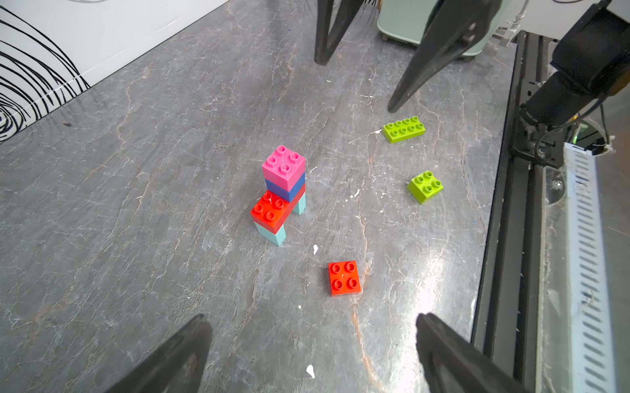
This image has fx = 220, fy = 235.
Were both items moved onto the same ray from the camera without changing their distances, which would be the occluded one, the pink brick located at 285,164 or the lime green brick located at 401,130?
Answer:
the lime green brick
Compared with the blue brick located at 287,195, does the lime green brick located at 401,130 have more room between it and the photo's top edge?
Answer:
no
Pick the item nearer the photo's left edge: the blue brick located at 287,195 or the lime green brick located at 401,130?
Answer:
the blue brick
A curtain drawn sideways across the camera's view hides the blue brick located at 287,195 sooner than the lime green brick located at 401,130. Was it drawn from the left or right?
Answer:
left
If a sensor reports each object's distance from the lens in meters, which reading would be lower, the blue brick located at 287,195 or the lime green brick located at 401,130?
Answer:
the blue brick
